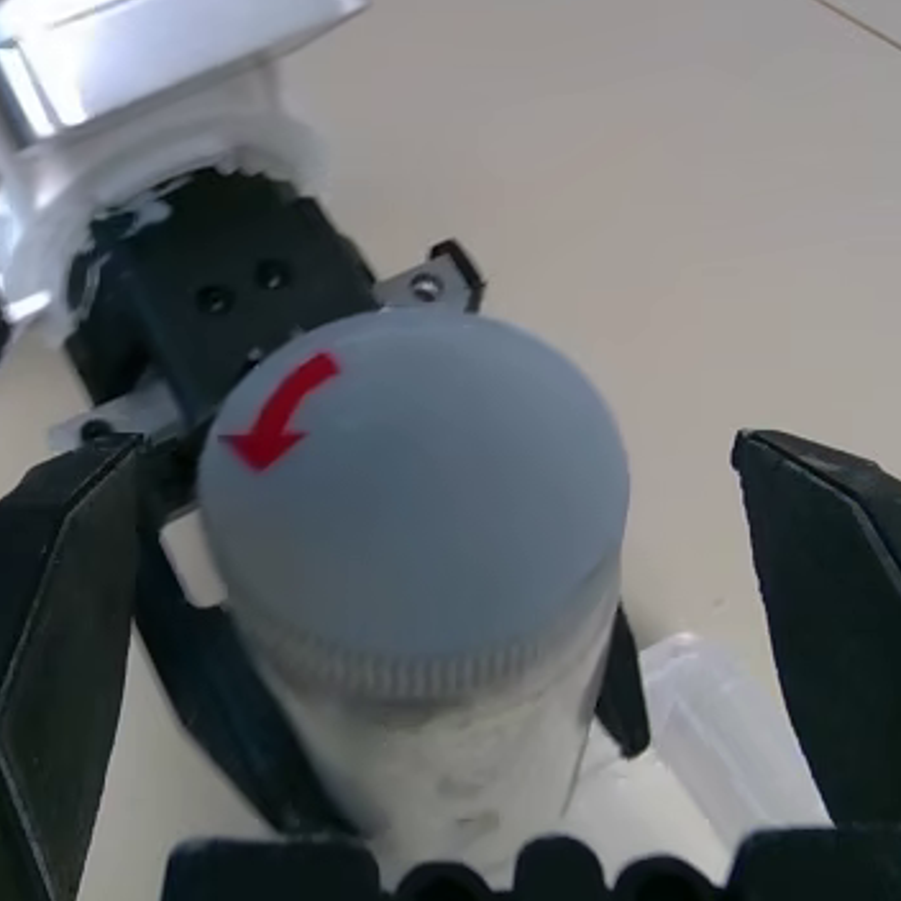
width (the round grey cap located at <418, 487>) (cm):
5.0
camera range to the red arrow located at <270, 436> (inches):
4.9
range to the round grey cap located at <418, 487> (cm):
11.7
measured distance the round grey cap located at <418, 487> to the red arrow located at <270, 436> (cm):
2.1
